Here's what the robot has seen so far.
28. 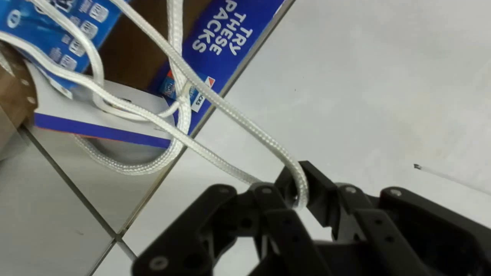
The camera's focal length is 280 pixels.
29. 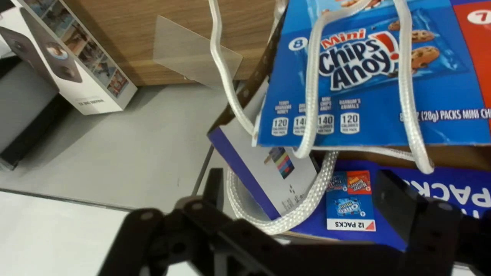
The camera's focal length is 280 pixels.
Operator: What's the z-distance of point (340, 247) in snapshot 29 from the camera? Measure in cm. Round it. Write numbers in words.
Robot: Nine centimetres.
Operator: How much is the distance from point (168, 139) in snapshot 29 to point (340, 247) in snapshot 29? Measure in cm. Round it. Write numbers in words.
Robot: Forty centimetres.
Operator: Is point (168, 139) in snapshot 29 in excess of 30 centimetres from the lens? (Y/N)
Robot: Y.
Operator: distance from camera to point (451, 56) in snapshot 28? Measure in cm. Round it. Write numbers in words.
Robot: Twenty-eight centimetres.
